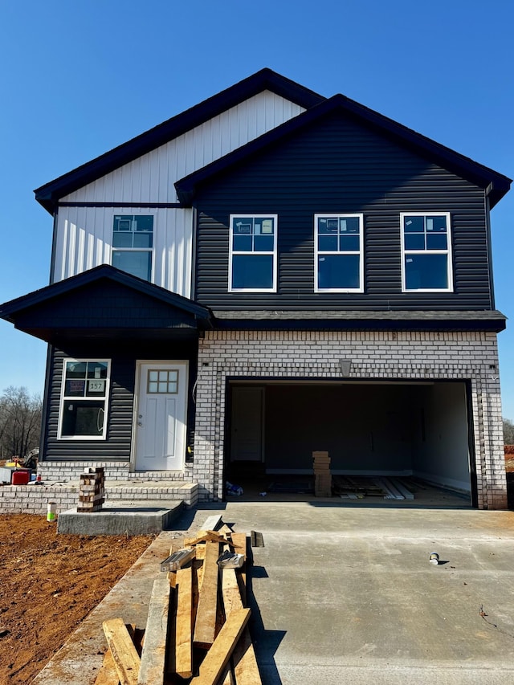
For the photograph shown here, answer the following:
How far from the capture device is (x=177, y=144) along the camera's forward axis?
11750mm

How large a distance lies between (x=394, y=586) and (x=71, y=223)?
9670 millimetres

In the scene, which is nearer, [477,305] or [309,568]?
[309,568]

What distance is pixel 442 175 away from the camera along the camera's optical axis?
10383 mm

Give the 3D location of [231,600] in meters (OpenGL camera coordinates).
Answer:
(-0.21, -2.18, -4.29)

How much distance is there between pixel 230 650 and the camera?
338cm

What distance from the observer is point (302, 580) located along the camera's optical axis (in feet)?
17.5

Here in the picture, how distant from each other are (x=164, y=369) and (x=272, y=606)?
653 cm

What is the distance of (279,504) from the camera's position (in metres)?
9.52

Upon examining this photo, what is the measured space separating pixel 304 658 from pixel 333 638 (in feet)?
1.32

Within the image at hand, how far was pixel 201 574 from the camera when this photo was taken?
4875 millimetres

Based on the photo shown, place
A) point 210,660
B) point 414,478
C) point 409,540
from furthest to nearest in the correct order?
point 414,478 → point 409,540 → point 210,660

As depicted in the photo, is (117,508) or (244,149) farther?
(244,149)

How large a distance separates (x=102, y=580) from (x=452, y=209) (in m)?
9.05

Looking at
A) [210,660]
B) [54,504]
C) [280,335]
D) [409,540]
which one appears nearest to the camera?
[210,660]

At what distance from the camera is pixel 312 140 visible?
35.0ft

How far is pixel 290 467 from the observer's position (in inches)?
604

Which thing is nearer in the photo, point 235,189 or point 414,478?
point 235,189

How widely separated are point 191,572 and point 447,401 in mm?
8882

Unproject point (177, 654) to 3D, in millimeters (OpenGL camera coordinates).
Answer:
(-524, -2048, -3326)

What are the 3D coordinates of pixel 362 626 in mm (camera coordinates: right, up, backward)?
(885, -2381, -4250)

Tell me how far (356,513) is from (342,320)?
3.51 metres

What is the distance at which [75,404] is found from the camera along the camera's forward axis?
10.5 m
